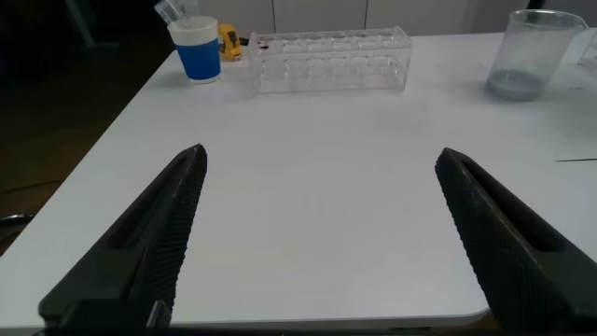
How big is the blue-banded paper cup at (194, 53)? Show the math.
Physical span ~ 10.4 cm
Opposite edges: (192, 18), (196, 82)
Span in pixels = sqrt((196 - 192)**2 + (82 - 18)**2) = 64 px
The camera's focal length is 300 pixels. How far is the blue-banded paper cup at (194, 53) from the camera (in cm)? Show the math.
Distance = focal length * physical span / span in pixels = 300 * 10.4 / 64 = 48.8 cm
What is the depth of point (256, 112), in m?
0.432
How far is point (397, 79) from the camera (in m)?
0.459
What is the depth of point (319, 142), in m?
0.371
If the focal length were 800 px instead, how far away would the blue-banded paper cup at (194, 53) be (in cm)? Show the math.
Distance = focal length * physical span / span in pixels = 800 * 10.4 / 64 = 130.0 cm
